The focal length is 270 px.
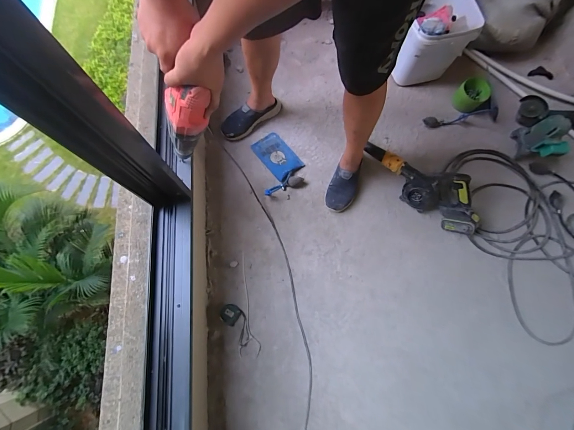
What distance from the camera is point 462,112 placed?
45.89 inches

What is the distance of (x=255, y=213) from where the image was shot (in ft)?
3.494

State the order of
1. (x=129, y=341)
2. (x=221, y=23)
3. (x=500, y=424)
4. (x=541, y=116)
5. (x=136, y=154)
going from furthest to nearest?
(x=541, y=116) → (x=500, y=424) → (x=129, y=341) → (x=136, y=154) → (x=221, y=23)

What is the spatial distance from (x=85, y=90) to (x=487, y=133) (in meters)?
1.342

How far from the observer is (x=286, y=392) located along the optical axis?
88.8 cm

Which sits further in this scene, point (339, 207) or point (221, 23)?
point (339, 207)

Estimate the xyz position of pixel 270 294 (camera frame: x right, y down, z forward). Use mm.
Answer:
(-60, 285, 980)

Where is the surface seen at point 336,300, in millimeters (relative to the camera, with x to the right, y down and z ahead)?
(175, 303, 973)

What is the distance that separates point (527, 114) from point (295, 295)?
1.193m

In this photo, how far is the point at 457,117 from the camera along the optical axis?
1.169 metres

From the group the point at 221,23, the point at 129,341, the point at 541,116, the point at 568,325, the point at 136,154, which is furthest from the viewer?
the point at 541,116

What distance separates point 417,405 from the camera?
0.848 meters

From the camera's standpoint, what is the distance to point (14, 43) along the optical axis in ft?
1.008

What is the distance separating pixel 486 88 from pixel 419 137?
34.3 centimetres

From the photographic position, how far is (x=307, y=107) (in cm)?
120.3

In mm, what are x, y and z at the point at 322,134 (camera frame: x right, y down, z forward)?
(152, -343, 1166)

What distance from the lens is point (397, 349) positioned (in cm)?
92.4

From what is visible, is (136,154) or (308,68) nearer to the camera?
(136,154)

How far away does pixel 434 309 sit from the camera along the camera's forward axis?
3.167 feet

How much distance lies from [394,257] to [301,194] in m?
0.424

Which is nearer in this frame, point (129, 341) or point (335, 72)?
point (129, 341)

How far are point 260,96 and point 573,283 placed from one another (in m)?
1.297

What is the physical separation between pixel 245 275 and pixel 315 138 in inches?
24.89
